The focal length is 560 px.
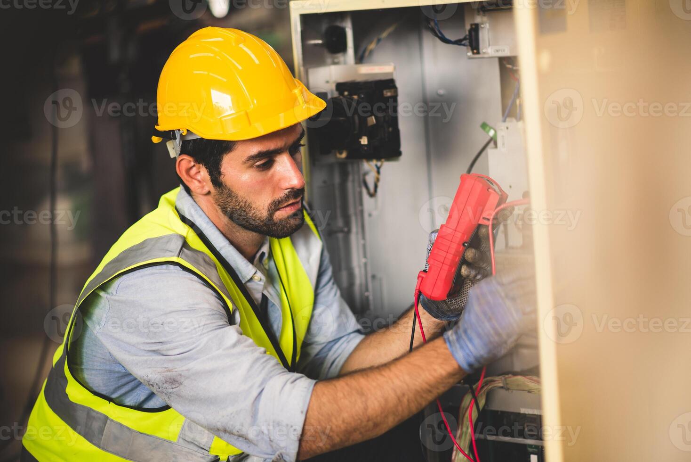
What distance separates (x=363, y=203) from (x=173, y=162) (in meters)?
0.74

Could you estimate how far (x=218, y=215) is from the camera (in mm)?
1225

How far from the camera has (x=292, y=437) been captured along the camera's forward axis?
90cm

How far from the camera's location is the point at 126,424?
3.69 feet

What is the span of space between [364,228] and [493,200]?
2.78 ft

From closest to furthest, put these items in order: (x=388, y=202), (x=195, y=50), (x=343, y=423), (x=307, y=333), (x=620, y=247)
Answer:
(x=620, y=247) → (x=343, y=423) → (x=195, y=50) → (x=307, y=333) → (x=388, y=202)

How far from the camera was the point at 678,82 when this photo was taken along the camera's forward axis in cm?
82

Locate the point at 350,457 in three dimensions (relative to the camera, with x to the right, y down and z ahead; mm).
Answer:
(15, 616, 1513)

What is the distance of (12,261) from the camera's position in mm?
1712

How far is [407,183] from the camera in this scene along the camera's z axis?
1.78m

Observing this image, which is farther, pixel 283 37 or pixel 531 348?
pixel 283 37

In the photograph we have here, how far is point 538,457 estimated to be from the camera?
1.35 m

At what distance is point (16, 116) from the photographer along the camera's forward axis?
5.51ft

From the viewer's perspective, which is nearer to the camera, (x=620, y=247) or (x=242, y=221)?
(x=620, y=247)

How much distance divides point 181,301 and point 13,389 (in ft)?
3.85

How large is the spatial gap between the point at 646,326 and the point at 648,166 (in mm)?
227

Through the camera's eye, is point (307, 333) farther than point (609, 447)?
Yes

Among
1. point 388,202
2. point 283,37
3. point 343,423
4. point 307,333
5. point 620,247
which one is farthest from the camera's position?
point 283,37

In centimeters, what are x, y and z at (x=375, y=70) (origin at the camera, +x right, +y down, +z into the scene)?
(8, -44, 151)

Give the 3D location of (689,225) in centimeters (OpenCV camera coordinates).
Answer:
(51, -1, 82)

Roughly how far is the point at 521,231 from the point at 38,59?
1522mm

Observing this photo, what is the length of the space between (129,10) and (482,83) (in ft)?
3.94

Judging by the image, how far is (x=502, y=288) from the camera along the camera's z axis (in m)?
0.86
